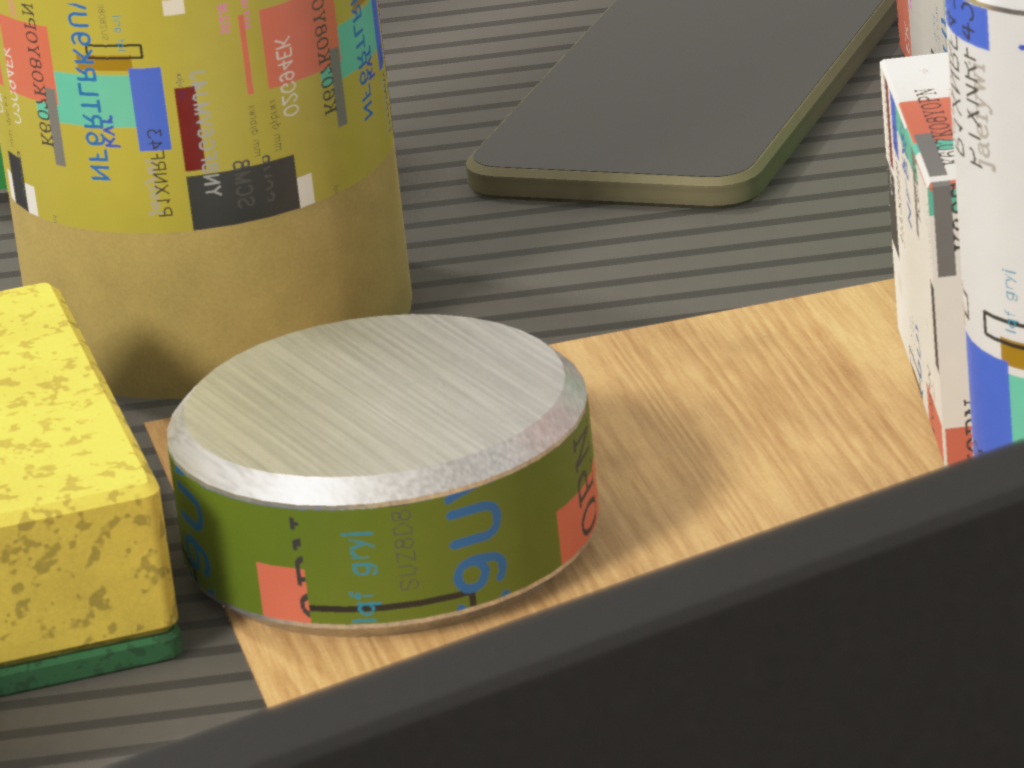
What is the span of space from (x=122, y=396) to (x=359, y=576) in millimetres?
144

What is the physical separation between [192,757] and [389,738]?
20 millimetres

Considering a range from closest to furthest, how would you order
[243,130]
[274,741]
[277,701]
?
[274,741]
[277,701]
[243,130]

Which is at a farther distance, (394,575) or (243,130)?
(243,130)

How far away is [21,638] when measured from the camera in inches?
34.87

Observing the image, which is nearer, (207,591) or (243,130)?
(207,591)

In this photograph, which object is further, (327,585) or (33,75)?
(33,75)

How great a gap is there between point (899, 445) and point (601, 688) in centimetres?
49.9

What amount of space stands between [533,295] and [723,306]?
0.150 ft

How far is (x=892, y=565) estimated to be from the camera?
18.58 inches

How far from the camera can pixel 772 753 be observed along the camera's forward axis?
48.1 cm

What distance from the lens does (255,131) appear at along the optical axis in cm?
98.8

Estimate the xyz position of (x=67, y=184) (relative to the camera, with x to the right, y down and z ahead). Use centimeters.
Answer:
(-9.7, -4.4, 99.8)

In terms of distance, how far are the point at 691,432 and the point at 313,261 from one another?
9.7 centimetres

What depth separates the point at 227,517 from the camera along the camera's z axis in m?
0.895

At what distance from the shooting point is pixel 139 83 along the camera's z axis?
0.980 m

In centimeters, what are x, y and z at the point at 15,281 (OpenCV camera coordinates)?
(-11.8, -2.4, 108.2)

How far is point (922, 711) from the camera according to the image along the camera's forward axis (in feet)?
1.612

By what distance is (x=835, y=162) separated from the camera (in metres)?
1.099

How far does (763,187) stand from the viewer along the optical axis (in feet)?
3.556

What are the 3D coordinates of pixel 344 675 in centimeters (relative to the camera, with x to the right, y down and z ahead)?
(-3.2, 5.6, 88.4)

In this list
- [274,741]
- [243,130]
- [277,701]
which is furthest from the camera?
[243,130]

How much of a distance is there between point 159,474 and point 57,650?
0.309 ft
